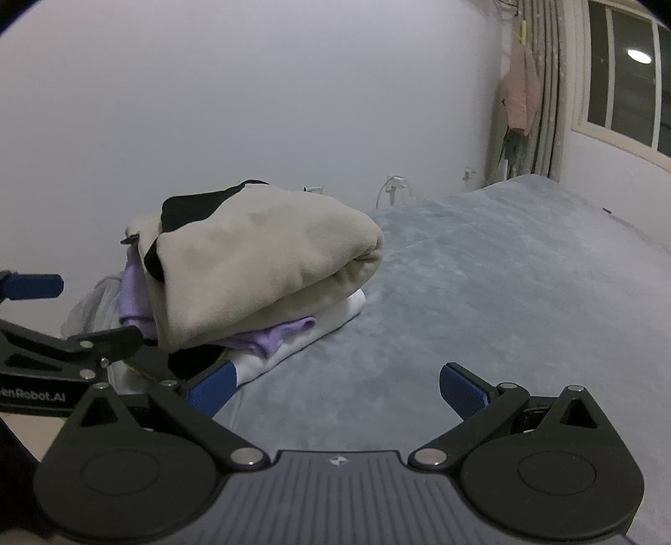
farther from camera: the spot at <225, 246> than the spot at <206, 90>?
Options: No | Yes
No
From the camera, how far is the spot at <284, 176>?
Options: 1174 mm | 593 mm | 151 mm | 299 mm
1174 mm
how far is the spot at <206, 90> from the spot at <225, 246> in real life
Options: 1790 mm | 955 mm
955 mm
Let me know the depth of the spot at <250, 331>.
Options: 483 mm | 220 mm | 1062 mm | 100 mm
220 mm
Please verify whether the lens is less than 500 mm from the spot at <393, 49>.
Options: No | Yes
No
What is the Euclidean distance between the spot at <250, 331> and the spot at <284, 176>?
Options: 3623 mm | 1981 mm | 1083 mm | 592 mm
1083 mm
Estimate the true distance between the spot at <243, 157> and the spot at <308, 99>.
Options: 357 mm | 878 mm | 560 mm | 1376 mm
357 mm
